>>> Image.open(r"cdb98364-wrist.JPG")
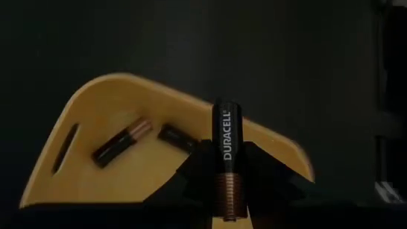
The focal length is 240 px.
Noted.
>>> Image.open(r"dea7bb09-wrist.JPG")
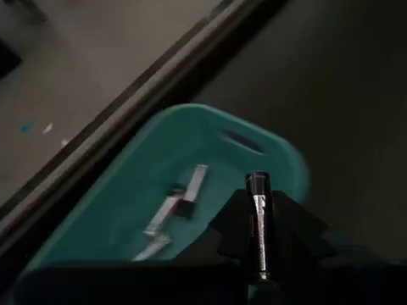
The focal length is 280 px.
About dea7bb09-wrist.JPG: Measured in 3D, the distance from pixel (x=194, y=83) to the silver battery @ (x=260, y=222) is 21 cm.
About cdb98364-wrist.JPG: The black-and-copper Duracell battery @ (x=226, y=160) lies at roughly 9 cm from the camera.
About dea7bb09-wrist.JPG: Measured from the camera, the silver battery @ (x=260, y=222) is 8 cm away.
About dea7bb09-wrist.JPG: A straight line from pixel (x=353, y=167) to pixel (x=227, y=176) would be 9 cm long.
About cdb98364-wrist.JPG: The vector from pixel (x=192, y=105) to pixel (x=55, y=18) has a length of 14 cm.
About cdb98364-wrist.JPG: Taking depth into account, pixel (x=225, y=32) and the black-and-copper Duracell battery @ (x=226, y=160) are 16 cm apart.
